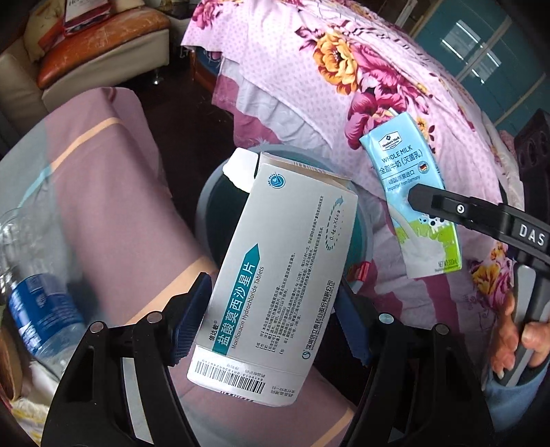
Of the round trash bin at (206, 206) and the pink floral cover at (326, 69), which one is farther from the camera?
The pink floral cover is the more distant one.
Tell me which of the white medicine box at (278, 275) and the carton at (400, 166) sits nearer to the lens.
The white medicine box, it seems.
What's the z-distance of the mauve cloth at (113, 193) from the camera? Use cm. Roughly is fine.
15 cm or so.
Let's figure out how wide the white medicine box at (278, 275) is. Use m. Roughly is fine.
About 0.06 m, judging by the image.
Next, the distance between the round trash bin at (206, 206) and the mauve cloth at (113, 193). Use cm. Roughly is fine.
Around 10 cm.
